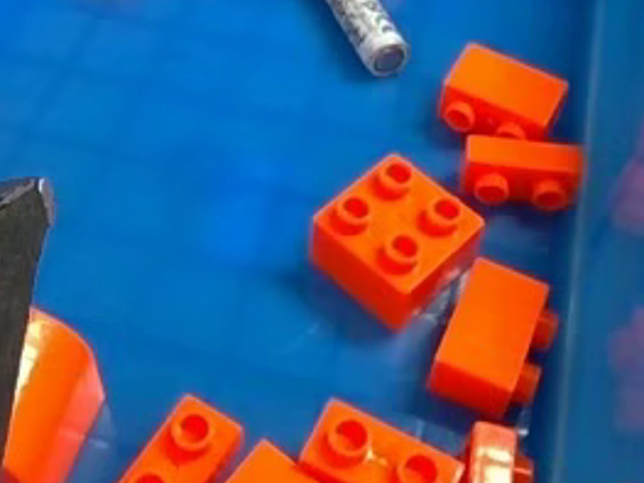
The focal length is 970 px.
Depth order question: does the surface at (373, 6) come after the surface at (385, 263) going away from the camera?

Yes

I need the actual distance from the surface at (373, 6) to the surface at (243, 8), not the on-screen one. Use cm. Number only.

4.3

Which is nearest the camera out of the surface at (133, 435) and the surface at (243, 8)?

surface at (133, 435)

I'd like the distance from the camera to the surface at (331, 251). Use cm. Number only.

23.6

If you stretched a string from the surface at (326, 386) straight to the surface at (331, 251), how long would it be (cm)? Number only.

3.2

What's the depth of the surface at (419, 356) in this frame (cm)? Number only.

23.2

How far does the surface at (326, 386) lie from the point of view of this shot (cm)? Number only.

22.7

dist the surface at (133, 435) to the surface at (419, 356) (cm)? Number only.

6.8

